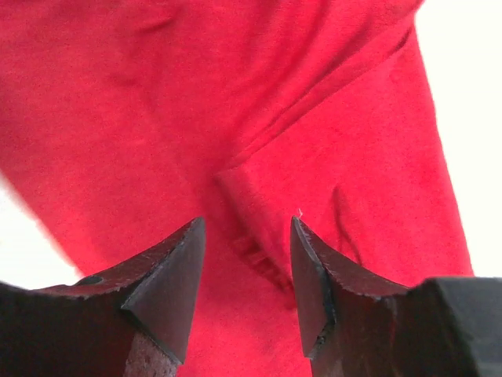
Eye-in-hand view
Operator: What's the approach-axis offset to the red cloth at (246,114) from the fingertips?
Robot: 6.7 cm
